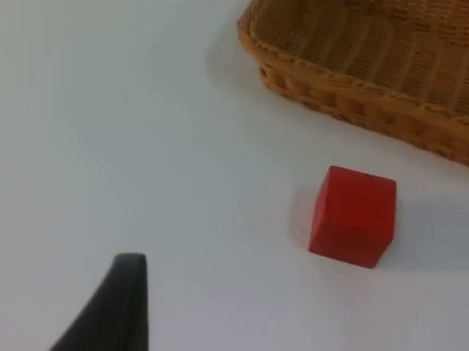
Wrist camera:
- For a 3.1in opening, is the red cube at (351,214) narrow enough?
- yes
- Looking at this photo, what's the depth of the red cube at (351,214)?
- I'd say 41.1cm.
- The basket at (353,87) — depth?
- Around 46.5cm.
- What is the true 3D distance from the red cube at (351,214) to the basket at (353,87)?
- Approximately 10.9cm.
